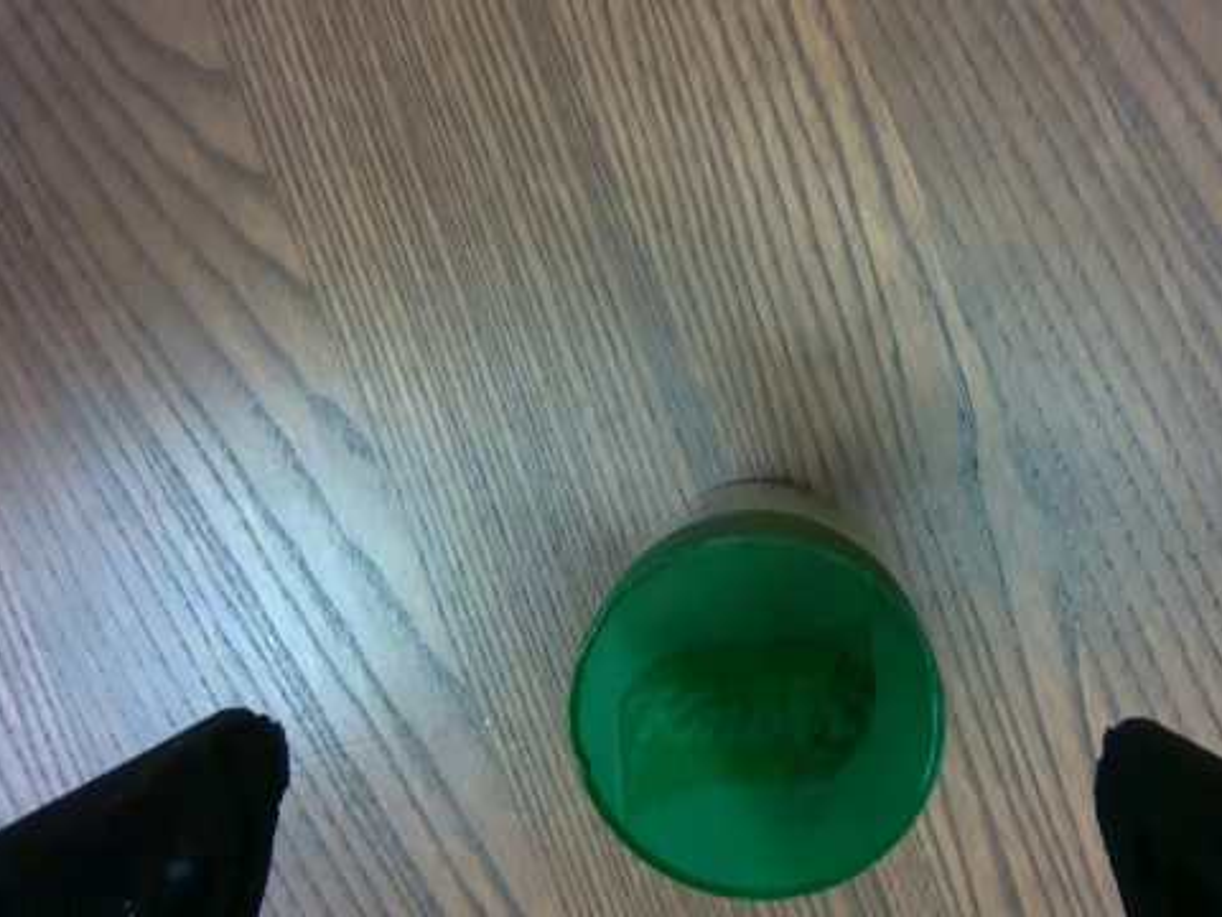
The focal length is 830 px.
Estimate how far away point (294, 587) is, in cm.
23.8
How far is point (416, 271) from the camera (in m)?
0.23
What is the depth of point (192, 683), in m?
0.24
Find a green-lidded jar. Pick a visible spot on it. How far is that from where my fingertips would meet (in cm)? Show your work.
Where the fingertips would meet: pixel (703, 758), depth ~ 9.5 cm
Green-lidded jar: pixel (754, 683), depth ~ 14.0 cm
Forward = object depth - fingertip depth = 14.0 - 9.5 = 4.5 cm
Right of the fingertips ~ 0.9 cm
Down from the fingertips ~ 0.4 cm
Straight-line distance = sqrt(forward**2 + right**2 + down**2) = sqrt(4.5**2 + 0.9**2 + 0.4**2) = 4.6 cm
